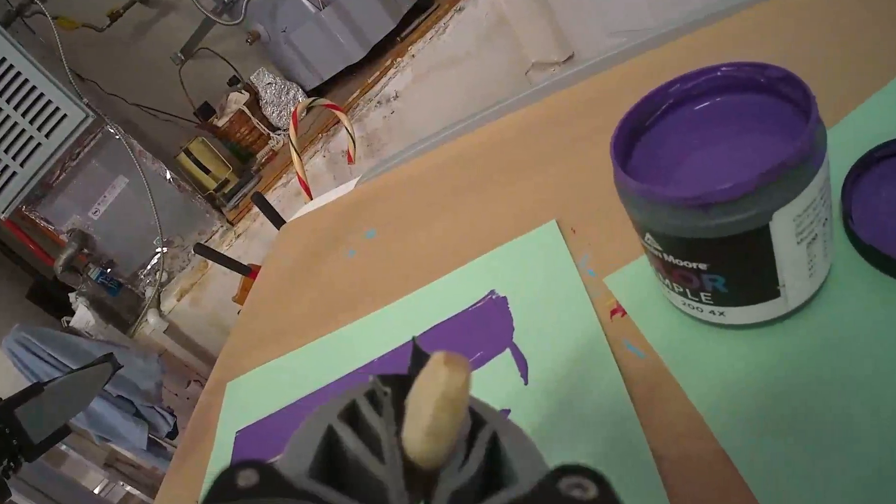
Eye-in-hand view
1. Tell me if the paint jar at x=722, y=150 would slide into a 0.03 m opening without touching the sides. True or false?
False.
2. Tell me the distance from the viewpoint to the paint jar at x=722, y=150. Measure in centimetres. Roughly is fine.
Somewhere near 16 cm.
